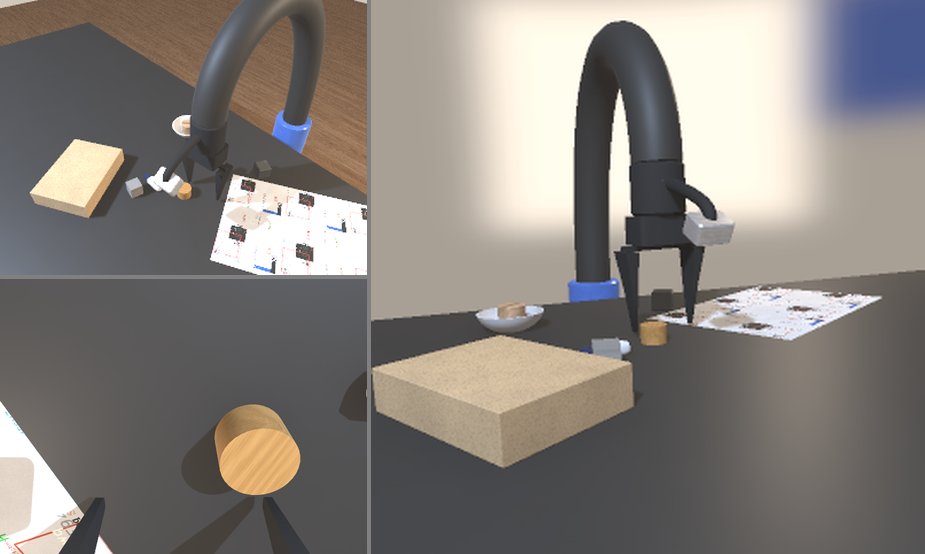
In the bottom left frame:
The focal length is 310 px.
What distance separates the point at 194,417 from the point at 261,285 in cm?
5.5

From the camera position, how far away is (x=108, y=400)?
12.7 centimetres

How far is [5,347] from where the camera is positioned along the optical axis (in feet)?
0.384

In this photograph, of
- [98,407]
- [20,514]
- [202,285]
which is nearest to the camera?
[202,285]

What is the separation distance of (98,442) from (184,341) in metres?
0.058

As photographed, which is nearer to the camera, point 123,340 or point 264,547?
point 123,340

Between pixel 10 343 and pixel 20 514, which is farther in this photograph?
pixel 20 514

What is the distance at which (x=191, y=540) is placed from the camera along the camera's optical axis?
16.2 cm

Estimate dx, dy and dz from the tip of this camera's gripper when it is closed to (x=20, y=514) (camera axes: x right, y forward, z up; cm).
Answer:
(-8.0, 1.2, -1.0)

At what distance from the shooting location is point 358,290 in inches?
4.26

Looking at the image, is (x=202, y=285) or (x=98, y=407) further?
(x=98, y=407)

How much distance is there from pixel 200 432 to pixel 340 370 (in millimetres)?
60

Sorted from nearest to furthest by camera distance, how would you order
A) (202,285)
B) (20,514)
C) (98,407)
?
(202,285) < (98,407) < (20,514)

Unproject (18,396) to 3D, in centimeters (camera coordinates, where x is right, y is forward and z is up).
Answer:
(-6.6, 12.6, 0.8)

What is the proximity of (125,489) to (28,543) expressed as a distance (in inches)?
2.52

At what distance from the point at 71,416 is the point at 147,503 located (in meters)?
0.055

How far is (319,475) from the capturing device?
14.4 cm

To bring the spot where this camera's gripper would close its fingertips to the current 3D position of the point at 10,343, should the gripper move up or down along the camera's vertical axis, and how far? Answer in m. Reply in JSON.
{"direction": "up", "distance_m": 0.065}

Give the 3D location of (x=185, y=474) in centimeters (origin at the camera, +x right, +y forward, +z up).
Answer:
(0.1, 14.3, -2.7)

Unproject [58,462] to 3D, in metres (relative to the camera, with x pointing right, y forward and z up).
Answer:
(-0.056, 0.140, -0.021)

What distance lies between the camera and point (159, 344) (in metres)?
0.117

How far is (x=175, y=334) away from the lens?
115 mm

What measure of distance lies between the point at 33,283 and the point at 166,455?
0.272ft

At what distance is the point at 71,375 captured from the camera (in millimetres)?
122

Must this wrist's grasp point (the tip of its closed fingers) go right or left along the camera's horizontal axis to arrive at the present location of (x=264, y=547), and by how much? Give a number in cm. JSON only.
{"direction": "right", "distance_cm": 4.2}

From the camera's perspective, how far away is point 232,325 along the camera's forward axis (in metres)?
0.114

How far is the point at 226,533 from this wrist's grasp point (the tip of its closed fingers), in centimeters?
3.5
